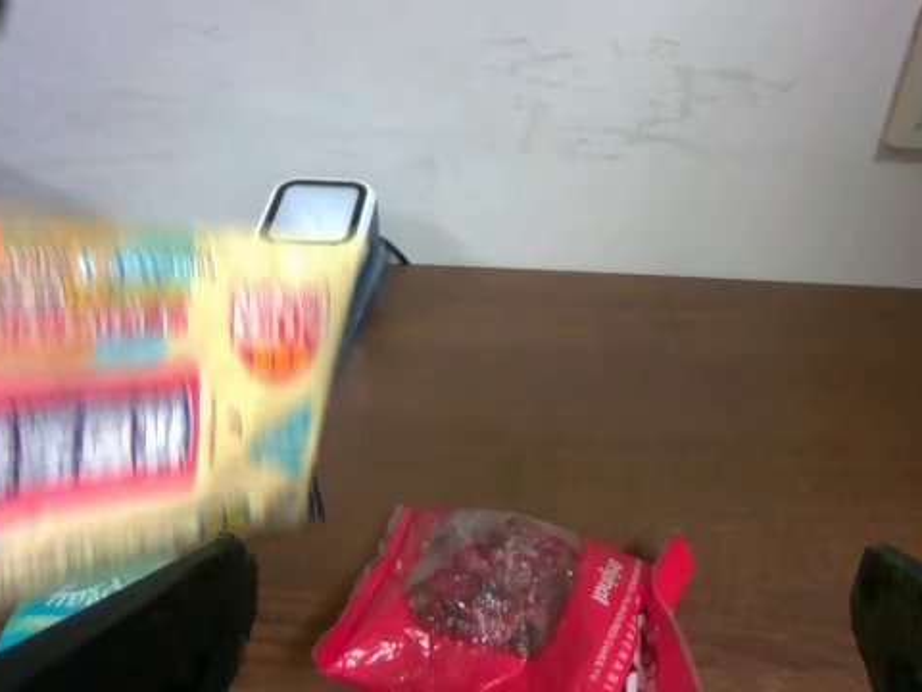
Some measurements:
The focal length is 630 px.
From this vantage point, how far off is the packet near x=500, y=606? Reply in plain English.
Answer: 24.6 centimeters or so.
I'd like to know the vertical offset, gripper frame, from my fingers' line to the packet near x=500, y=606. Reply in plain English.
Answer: Should be 12.6 centimeters down.
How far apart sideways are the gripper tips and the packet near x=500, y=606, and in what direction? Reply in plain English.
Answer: Roughly 2.1 centimeters to the left for the packet near x=500, y=606.
